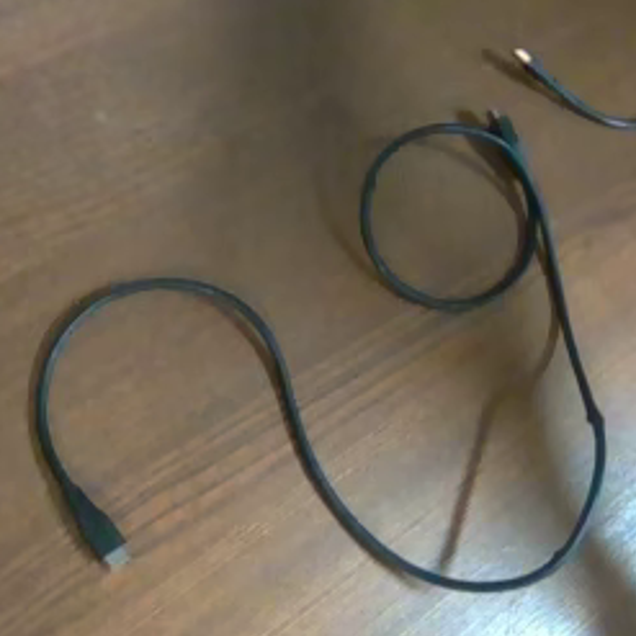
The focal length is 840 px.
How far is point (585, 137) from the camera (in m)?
0.592
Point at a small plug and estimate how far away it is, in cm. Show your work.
Pixel: (101, 536)
Endpoints: (66, 482), (121, 565)
Apparent size = √((121 - 66)² + (565 - 482)²) = 100 px
True size ≈ 5.0 cm
Depth = focal length × true size / apparent size = 840 × 5.0 / 100 = 42.0 cm
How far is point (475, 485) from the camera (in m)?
0.488
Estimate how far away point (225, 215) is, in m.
0.492
